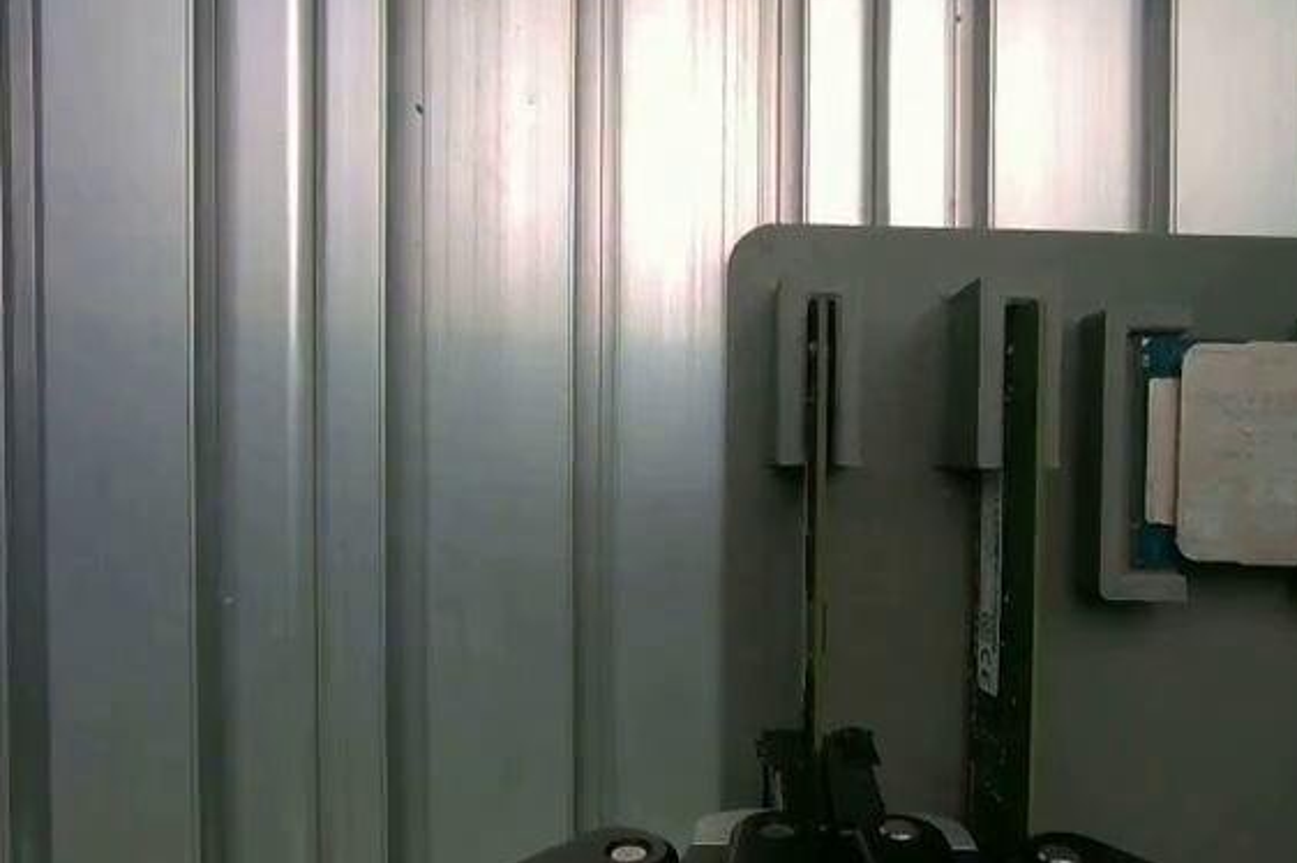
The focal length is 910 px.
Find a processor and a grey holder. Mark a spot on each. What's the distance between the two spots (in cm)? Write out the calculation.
Processor: pixel (1272, 453), depth ≈ 17.4 cm
Grey holder: pixel (903, 598), depth ≈ 18.6 cm
Difference across the image ≈ 7.5 cm
Depth difference = 18.6 - 17.4 = 1.2 cm
Distance = √(difference across the image² + depth difference²) = √(7.5² + 1.2²) = 7.6 cm
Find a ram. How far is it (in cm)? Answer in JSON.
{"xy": [815, 506], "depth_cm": 17.1}
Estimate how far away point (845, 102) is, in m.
0.19
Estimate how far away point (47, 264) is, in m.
0.19
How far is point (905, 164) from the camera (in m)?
0.19
